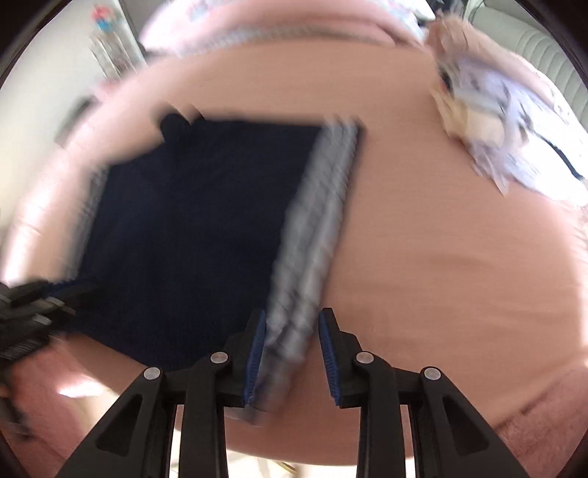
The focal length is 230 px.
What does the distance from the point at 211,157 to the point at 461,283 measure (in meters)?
0.246

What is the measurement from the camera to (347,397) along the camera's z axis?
0.211 ft

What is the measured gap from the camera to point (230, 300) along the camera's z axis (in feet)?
0.469

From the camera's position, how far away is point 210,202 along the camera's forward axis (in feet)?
0.578

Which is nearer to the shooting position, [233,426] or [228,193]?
[233,426]

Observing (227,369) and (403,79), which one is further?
(403,79)

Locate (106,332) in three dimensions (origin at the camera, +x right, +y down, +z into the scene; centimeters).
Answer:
(-16.4, 6.5, 14.1)

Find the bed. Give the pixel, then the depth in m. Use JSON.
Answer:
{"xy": [459, 257], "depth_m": 0.144}

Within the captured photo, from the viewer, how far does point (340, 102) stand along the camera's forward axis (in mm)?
235

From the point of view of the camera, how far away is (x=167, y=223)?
17.4 cm

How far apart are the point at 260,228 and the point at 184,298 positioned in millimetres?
75

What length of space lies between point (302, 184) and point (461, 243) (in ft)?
0.457

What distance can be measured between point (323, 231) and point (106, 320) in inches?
7.89

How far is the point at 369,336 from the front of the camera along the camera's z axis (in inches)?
5.14

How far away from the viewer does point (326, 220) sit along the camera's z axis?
6.36 inches

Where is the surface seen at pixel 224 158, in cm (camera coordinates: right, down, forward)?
(-6.6, -9.4, 19.6)

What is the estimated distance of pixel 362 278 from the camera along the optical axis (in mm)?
146

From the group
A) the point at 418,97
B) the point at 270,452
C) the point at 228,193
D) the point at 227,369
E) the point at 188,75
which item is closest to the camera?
the point at 227,369
